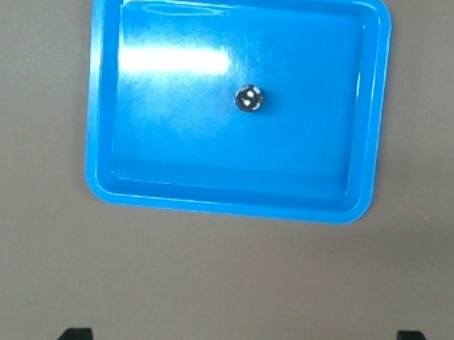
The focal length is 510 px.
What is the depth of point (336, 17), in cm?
59.9
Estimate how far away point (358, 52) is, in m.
0.605
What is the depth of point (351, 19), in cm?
59.8
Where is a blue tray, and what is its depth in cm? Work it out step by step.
Pixel: (236, 99)
Edges: (90, 84), (381, 109)
Size in pixels = sqrt((381 - 90)^2 + (109 - 84)^2) = 292 px
Real size: about 33.4 cm
Depth = focal length * real size / size in pixels = 510 * 33.4 / 292 = 58.3 cm
